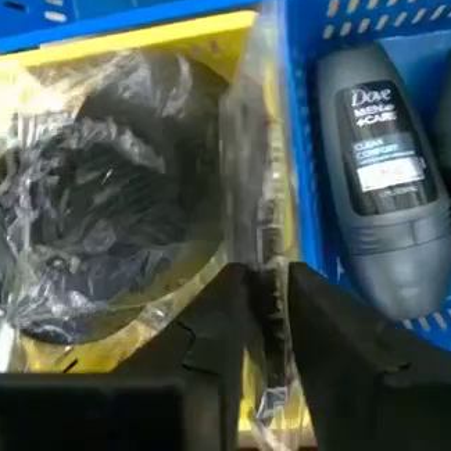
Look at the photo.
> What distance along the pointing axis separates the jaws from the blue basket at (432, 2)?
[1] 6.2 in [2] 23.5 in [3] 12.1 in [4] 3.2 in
[4] 3.2 in
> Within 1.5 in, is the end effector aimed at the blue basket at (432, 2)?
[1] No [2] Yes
[1] No
